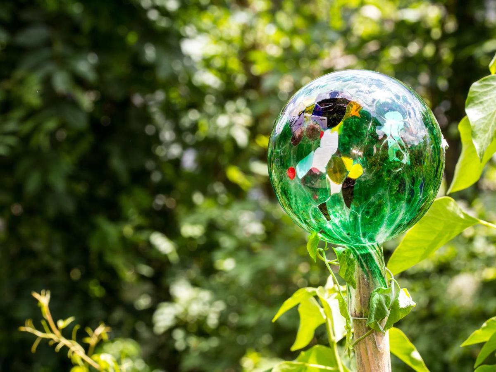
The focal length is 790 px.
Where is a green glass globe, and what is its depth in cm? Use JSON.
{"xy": [356, 158], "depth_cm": 49.8}
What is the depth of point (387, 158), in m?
0.50
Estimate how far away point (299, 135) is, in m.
0.51
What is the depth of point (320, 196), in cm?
50.6
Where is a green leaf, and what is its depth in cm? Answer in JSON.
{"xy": [307, 322], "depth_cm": 61.3}
